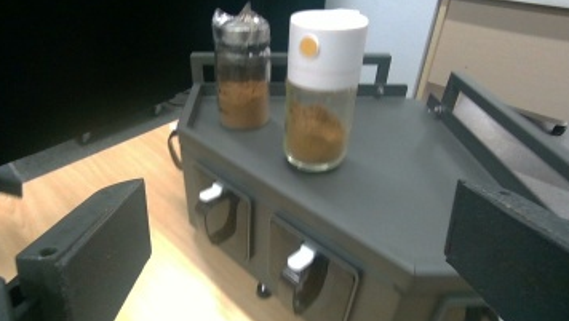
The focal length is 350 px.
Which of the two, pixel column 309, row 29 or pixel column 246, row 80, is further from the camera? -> pixel column 246, row 80
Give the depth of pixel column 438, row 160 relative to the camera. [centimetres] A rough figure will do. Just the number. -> 35
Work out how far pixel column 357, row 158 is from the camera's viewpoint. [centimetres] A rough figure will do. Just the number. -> 35
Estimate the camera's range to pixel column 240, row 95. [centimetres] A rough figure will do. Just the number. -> 36
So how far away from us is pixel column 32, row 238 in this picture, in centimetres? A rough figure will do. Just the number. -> 40
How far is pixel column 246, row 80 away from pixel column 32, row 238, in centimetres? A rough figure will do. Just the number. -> 32
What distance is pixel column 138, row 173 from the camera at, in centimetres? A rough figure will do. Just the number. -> 51
